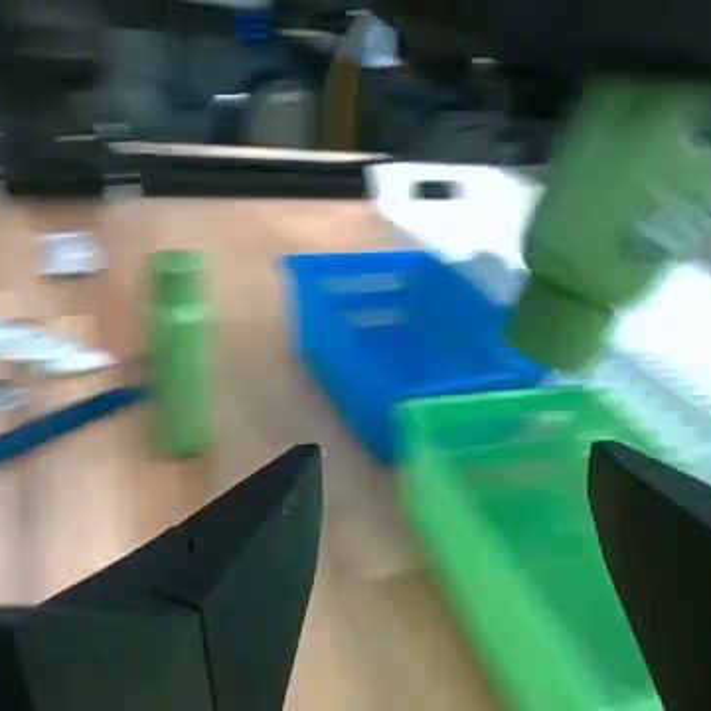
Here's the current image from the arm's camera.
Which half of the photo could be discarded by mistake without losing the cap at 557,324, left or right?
left
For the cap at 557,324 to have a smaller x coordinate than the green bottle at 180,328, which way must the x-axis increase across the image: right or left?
left
